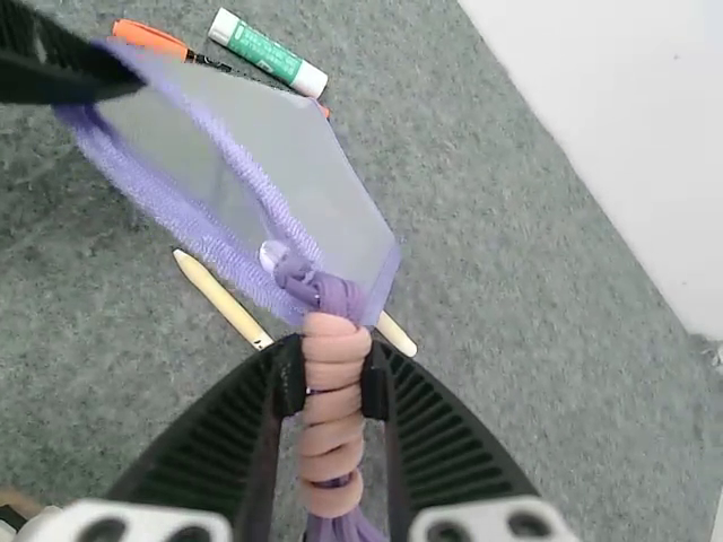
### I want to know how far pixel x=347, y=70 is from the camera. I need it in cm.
Roughly 39.2cm.

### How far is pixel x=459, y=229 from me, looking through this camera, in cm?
Roughly 41.6cm.

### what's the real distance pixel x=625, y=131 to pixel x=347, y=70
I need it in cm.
Roughly 26.3cm.

